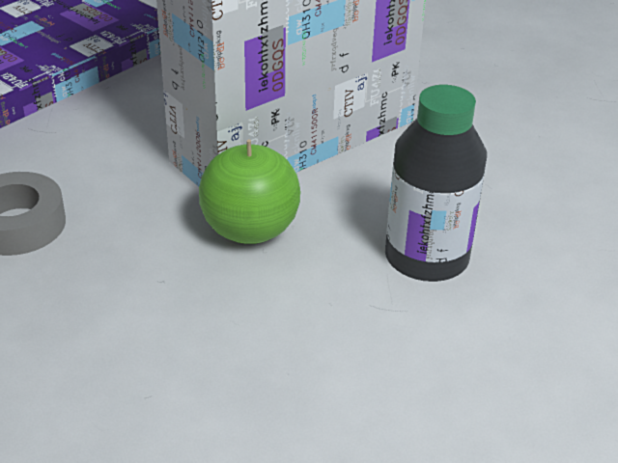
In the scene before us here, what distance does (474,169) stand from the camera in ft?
1.749

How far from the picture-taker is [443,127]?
1.710 ft

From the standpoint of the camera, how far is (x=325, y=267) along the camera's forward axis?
0.583 metres

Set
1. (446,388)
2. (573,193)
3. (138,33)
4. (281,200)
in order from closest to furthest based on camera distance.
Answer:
(446,388) < (281,200) < (573,193) < (138,33)

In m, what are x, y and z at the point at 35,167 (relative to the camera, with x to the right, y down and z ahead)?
(-0.180, -0.042, 0.654)

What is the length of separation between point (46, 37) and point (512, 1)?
1.295 ft

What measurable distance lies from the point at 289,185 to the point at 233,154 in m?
0.037

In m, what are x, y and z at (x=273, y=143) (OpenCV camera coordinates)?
(-0.022, -0.056, 0.627)

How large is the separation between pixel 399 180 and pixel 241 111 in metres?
0.111

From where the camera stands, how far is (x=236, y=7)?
0.550 m

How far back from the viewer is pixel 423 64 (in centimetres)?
77.3

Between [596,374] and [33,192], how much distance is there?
0.346 meters

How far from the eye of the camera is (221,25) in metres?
0.550

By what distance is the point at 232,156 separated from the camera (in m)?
0.573

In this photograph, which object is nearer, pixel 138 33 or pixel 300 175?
pixel 300 175

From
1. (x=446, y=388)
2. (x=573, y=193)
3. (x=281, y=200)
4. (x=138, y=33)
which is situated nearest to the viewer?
(x=446, y=388)

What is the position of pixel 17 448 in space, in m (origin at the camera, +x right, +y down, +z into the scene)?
(-0.139, 0.104, 0.475)

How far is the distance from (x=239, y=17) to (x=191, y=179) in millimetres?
129

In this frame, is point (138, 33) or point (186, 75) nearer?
point (186, 75)

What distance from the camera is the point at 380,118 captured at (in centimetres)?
68.2

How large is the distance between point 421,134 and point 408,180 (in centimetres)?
2.7

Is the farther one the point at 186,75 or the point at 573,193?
the point at 573,193

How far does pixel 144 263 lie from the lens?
0.581 meters
